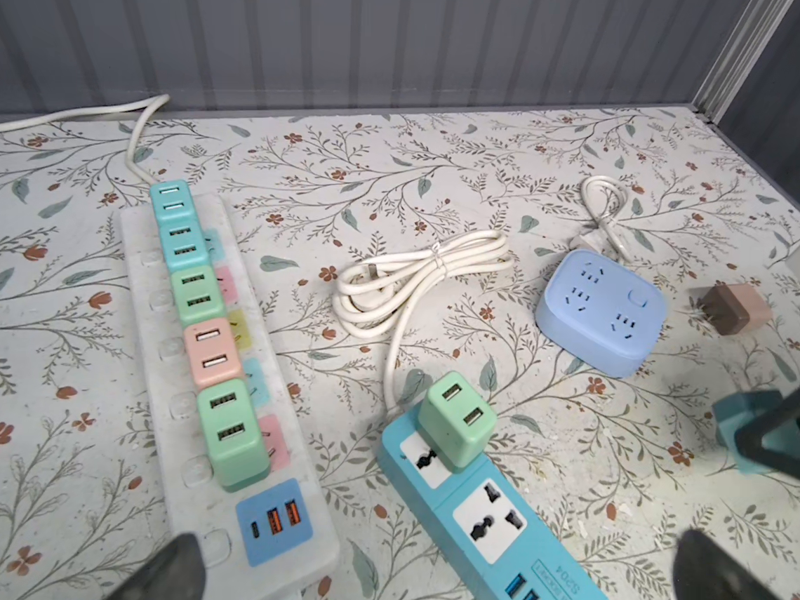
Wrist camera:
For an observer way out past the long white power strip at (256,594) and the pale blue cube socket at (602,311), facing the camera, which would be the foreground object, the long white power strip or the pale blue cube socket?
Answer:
the pale blue cube socket
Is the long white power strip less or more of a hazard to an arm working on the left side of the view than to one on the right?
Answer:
more
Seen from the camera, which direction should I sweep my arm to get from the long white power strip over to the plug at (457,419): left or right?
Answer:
right
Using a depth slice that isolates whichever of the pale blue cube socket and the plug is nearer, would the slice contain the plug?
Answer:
yes
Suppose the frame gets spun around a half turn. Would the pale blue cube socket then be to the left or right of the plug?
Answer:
left
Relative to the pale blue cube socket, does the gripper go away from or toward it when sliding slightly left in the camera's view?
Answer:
away from
